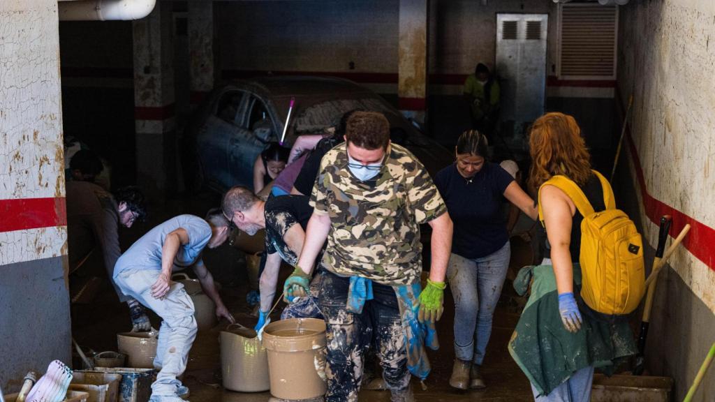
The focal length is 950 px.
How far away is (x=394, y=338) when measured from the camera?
16.6 ft

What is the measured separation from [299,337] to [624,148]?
6056 mm

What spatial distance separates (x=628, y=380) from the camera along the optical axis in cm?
537

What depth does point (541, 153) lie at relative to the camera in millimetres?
4473

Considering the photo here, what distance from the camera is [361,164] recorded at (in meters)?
4.70

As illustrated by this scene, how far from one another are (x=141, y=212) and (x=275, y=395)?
1.85m

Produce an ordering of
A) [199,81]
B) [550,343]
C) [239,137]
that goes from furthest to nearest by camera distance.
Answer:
[199,81] → [239,137] → [550,343]

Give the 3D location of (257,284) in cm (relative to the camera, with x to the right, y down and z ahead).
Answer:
(-84, 70, 798)

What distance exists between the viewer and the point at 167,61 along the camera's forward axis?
1199 cm

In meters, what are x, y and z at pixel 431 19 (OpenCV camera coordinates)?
(1.17, -2.88, 15.13)

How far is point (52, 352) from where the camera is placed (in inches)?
221

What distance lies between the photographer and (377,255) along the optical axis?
190 inches

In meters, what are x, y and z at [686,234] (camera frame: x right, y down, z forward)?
(1.69, 0.17, 4.92)

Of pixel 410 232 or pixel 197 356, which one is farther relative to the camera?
pixel 197 356

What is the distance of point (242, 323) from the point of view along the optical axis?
24.2ft

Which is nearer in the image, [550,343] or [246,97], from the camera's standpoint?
[550,343]

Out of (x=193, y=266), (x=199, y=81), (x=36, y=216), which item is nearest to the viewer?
(x=36, y=216)

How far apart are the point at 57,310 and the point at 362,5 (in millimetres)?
10583

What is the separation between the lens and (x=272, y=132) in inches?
419

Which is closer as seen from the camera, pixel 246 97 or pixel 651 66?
pixel 651 66

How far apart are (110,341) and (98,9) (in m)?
2.42

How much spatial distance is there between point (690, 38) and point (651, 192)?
1.47 metres

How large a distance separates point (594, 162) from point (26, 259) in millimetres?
9914
